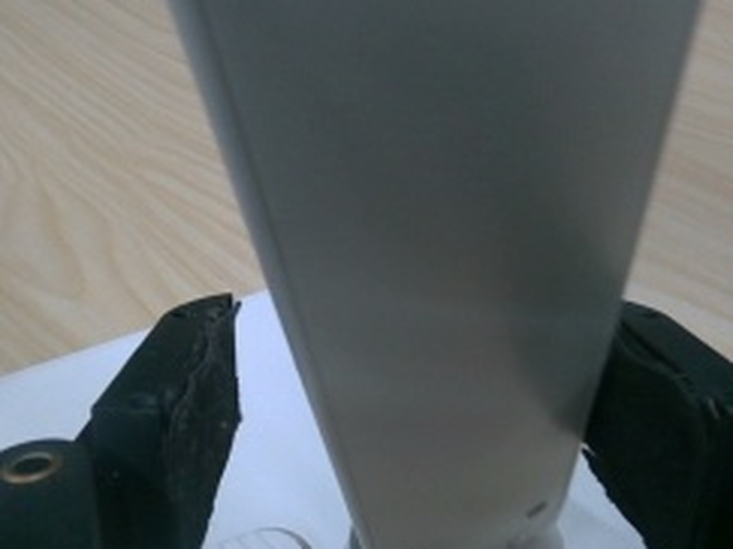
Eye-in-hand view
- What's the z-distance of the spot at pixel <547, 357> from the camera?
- 3.0 inches
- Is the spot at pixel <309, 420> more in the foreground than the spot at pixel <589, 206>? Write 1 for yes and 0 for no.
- 0
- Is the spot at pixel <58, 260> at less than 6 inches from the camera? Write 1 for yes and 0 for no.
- 0
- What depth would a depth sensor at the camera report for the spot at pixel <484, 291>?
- 2.6 inches
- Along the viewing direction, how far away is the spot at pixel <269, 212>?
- 2.1 inches
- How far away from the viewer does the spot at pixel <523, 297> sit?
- 2.6 inches
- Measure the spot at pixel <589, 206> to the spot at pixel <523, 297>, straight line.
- 0.5 inches
